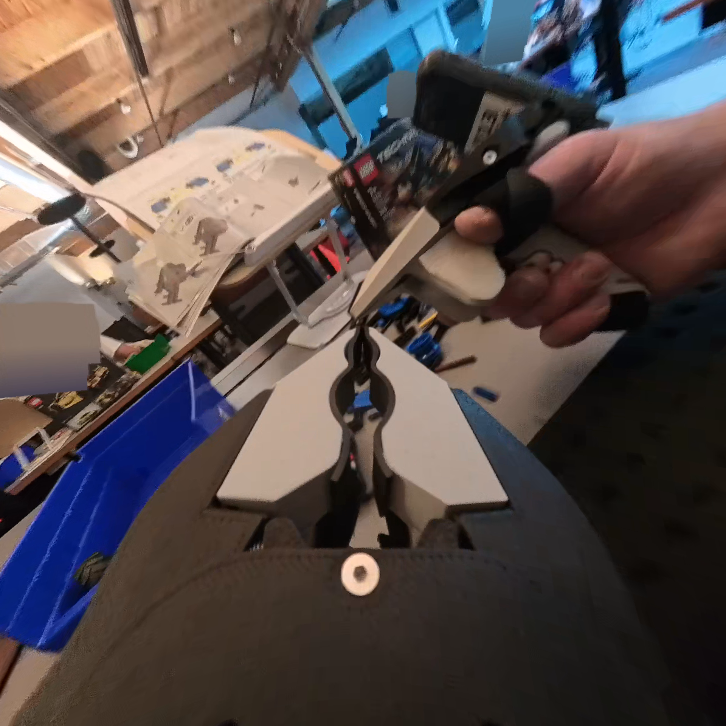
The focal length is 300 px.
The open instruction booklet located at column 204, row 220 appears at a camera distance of 440 mm.
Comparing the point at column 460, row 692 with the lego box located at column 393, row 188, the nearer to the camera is the point at column 460, row 692.
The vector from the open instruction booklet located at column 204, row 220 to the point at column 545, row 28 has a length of 3378 mm.
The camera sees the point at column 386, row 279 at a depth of 161 mm.
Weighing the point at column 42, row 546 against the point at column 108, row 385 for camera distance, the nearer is the point at column 42, row 546.
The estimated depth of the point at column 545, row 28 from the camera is 2299 mm.
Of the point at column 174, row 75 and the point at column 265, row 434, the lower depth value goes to the point at column 265, row 434.
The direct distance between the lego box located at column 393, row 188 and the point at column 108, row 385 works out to 1900 mm.
